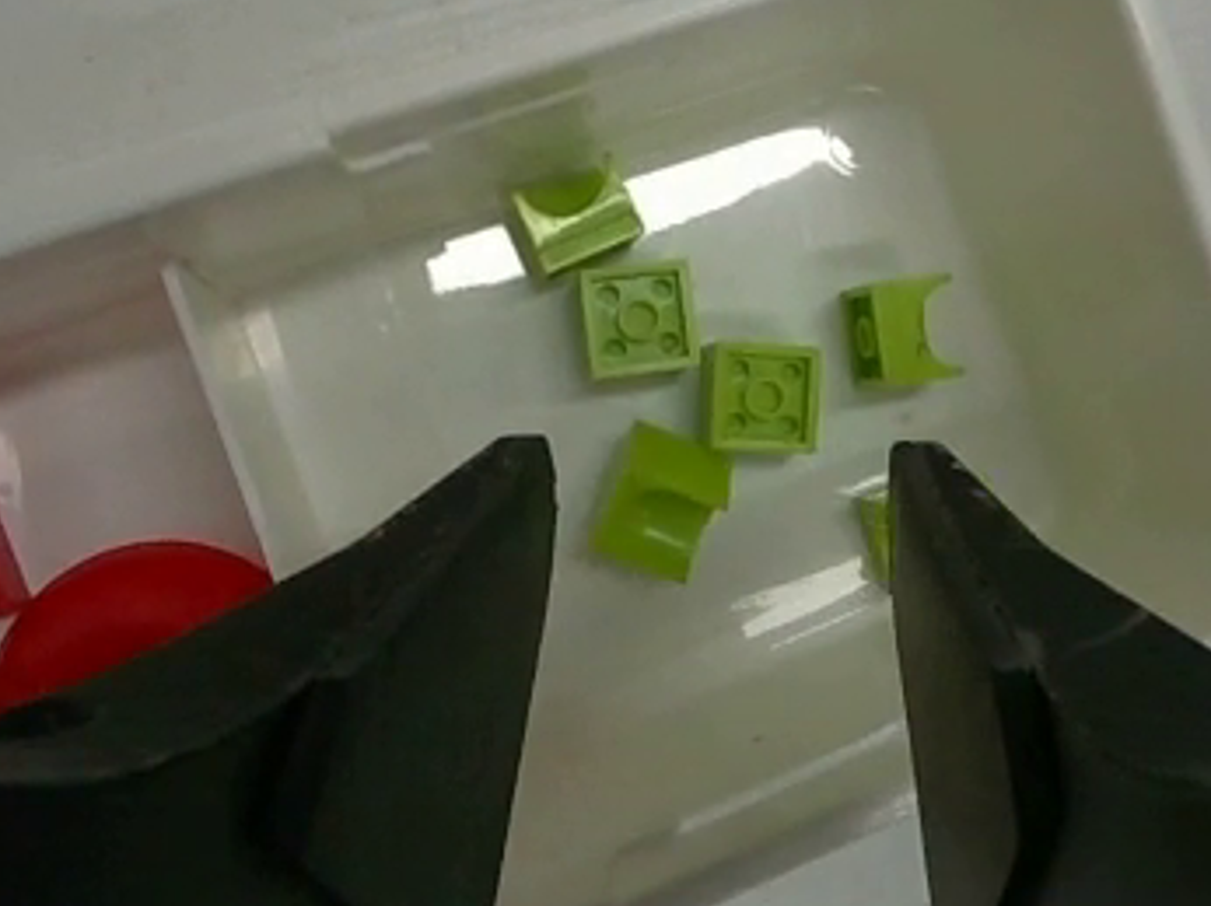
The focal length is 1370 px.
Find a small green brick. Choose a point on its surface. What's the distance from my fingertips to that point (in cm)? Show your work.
Where the fingertips would meet: pixel (738, 469), depth ≈ 14.9 cm
Small green brick: pixel (638, 327), depth ≈ 20.0 cm
Forward = object depth − fingertip depth = 20.0 − 14.9 = 5.1 cm
Right of the fingertips ≈ -1.7 cm
Down from the fingertips ≈ -1.5 cm
Total distance = √(forward² + right² + down²) = √(5.1² + (-1.7)² + (-1.5)²) = 5.6 cm
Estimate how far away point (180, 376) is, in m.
0.196
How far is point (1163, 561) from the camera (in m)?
0.192
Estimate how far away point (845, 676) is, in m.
0.218
